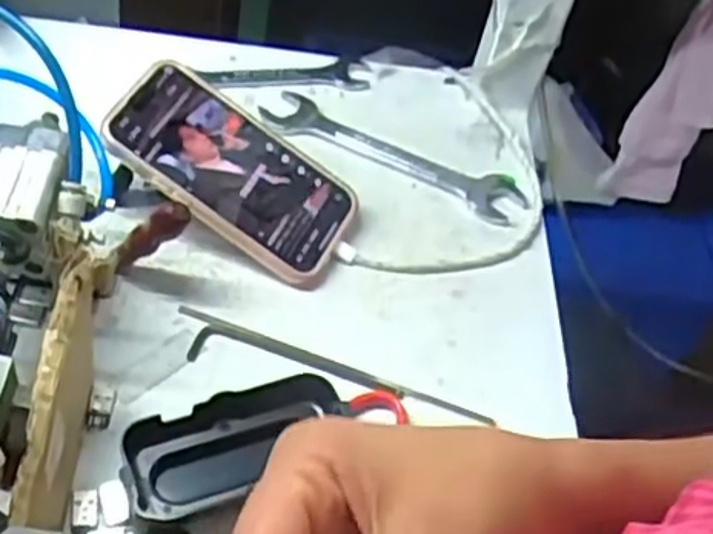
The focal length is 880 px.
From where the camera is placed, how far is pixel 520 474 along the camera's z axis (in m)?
0.25

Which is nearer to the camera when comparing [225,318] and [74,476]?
[74,476]

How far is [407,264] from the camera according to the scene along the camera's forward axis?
53.0 centimetres

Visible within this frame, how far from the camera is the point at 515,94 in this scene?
0.64m

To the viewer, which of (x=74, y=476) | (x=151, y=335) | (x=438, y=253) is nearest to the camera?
(x=74, y=476)

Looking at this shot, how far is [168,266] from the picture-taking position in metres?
0.51

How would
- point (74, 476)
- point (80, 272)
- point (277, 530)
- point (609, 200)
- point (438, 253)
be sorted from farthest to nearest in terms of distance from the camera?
point (609, 200) > point (438, 253) > point (74, 476) > point (80, 272) > point (277, 530)

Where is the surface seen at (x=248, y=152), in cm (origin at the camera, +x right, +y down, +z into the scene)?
(-6.5, -6.8, 52.0)

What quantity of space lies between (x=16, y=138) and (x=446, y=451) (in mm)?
260

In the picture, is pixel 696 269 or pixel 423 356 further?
pixel 696 269

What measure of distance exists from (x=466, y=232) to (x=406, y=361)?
0.343 feet

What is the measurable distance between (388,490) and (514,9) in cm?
41.9

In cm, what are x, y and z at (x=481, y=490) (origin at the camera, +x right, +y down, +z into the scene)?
(3.3, 6.0, 24.4)

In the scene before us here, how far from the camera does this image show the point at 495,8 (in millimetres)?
601

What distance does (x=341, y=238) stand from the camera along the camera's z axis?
1.735ft

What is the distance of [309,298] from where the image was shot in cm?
50.5

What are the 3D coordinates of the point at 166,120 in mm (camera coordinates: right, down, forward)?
(-109, -84, 496)

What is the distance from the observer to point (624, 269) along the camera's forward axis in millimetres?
1066

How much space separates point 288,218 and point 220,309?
0.221ft

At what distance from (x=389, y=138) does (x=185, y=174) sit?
0.16 meters

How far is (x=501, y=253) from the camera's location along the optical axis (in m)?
0.55

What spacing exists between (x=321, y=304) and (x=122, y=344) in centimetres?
11.4

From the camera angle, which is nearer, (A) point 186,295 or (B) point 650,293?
(A) point 186,295
